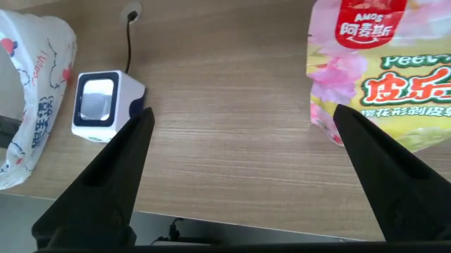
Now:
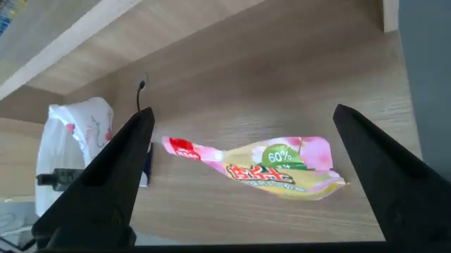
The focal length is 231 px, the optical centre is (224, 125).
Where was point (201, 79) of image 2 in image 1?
[228, 17]
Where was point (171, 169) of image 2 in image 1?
[179, 119]
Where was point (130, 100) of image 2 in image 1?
[110, 34]
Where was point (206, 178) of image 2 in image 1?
[236, 130]
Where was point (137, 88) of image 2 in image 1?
[126, 18]
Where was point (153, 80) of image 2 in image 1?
[150, 12]
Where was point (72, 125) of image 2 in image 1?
[14, 42]
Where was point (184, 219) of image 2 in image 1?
[200, 182]
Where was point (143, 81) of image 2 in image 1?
[135, 12]
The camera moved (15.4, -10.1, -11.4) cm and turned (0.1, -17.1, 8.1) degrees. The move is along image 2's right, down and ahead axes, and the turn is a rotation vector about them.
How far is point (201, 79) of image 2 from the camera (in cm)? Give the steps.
Same point in image 1: (228, 17)
Lens distortion: small
Corrected for the turn = (228, 17) rotated by (-0.1, 17.1, -8.1) degrees = (283, 9)
Parallax in x = 283 - 201 = 82 px
Pixels from centre = 283 - 224 = 59 px
Depth = (focal length · move right - pixels from centre · move ahead) / parallax = (231 · 15.4 - 59 · (-11.4)) / 82 = (3557.4 - (-672.6)) / 82 = 4230 / 82 = 51.6 cm
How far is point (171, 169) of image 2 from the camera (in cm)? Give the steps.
Same point in image 1: (179, 119)
Lens distortion: small
Corrected for the turn = (179, 119) rotated by (-0.1, 17.1, -8.1) degrees = (248, 121)
Parallax in x = 248 - 171 = 77 px
Pixels from centre = 248 - 224 = 24 px
Depth = (focal length · move right - pixels from centre · move ahead) / parallax = (231 · 15.4 - 24 · (-11.4)) / 77 = (3557.4 - (-273.6)) / 77 = 3831 / 77 = 49.8 cm
